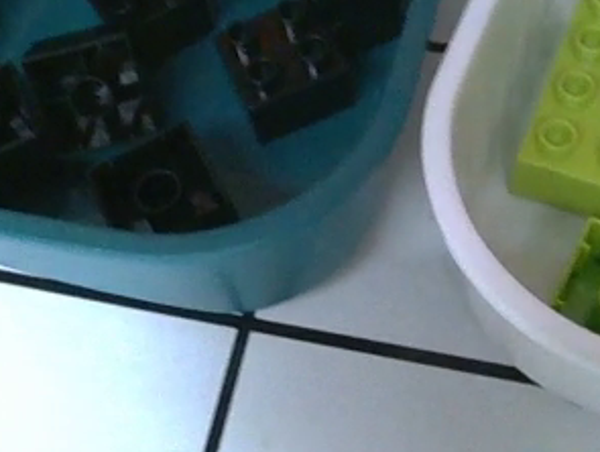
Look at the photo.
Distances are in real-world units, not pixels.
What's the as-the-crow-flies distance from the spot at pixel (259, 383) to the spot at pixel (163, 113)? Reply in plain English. Around 3.5 inches, point to point.
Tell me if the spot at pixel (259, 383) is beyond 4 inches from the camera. Yes
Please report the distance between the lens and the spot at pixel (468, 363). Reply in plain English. The camera is 8.2 inches from the spot at pixel (468, 363).
